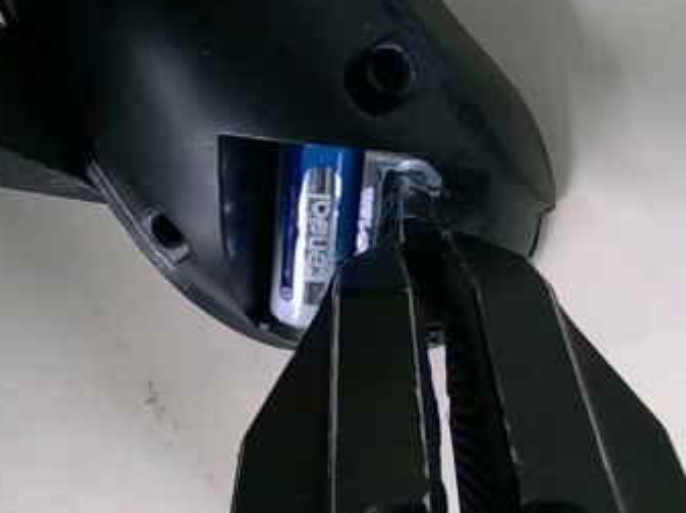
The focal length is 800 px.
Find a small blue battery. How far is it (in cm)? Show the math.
Position in the image: (318, 176)
Endpoints: (277, 234), (355, 239)
Apparent size = √((355 − 277)² + (239 − 234)²) = 78 px
True size ≈ 1.1 cm
Distance = focal length × true size / apparent size = 800 × 1.1 / 78 = 11.3 cm
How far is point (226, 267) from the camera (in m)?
0.117
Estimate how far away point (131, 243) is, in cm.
14.6
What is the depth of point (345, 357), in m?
0.071
